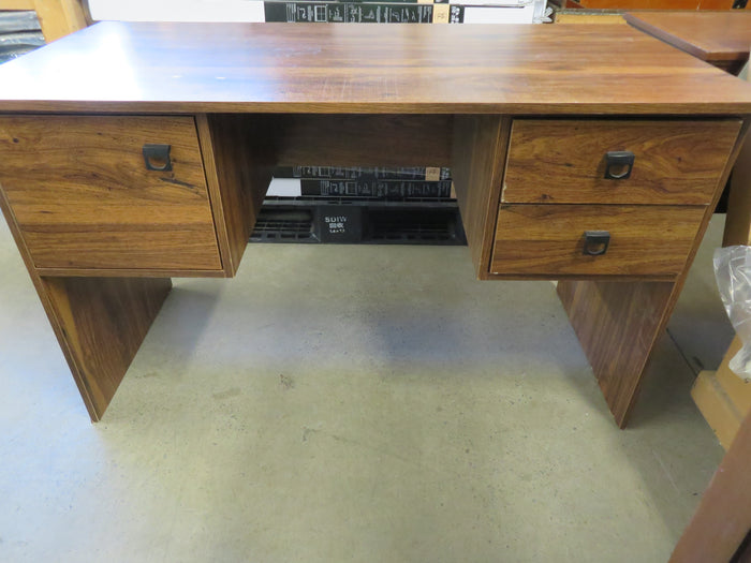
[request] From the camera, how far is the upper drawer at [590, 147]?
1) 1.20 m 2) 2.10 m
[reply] 1
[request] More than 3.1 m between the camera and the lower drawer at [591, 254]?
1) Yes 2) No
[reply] 2
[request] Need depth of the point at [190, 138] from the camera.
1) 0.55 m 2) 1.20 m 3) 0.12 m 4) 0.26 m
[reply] 2
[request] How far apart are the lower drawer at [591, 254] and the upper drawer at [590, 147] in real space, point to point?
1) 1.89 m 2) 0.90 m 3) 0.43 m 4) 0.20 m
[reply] 4
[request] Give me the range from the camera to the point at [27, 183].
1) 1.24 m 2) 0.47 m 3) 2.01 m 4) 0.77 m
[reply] 1
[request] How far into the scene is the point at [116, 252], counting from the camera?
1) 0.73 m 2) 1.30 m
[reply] 2
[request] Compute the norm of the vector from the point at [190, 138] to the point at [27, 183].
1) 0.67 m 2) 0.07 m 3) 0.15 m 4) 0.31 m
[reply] 4
